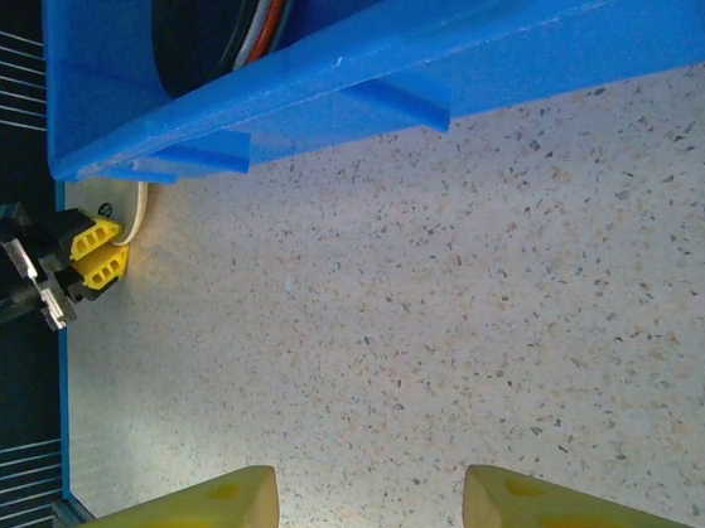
Is the black plate at <199, 34> found to the left or right of the bin at <362, 68> in this wrist-cam image?
left
to bring the black plate at <199, 34> to the bin at <362, 68>, closer to camera or farther from camera?
closer
If the goal is to close the gap to the bin at <362, 68>, should the gripper travel up or down in the image?
up
